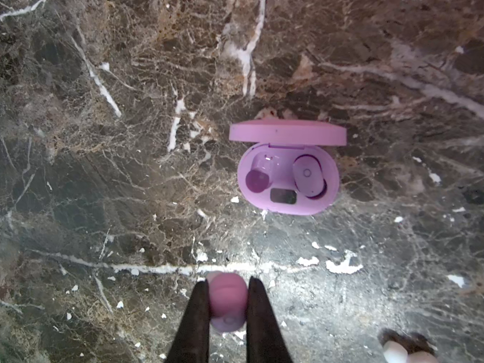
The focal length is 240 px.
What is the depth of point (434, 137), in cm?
13.5
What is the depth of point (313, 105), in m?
0.16
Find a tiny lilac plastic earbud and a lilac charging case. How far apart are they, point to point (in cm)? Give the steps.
Tiny lilac plastic earbud: at (226, 283), depth ≈ 9.2 cm
Lilac charging case: at (287, 170), depth ≈ 14.6 cm
Difference in the image plane ≈ 5.1 cm
Depth difference = 14.6 - 9.2 = 5.4 cm
Distance = √(difference in the image plane² + depth difference²) = √(5.1² + 5.4²) = 7.4 cm
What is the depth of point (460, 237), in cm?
13.4
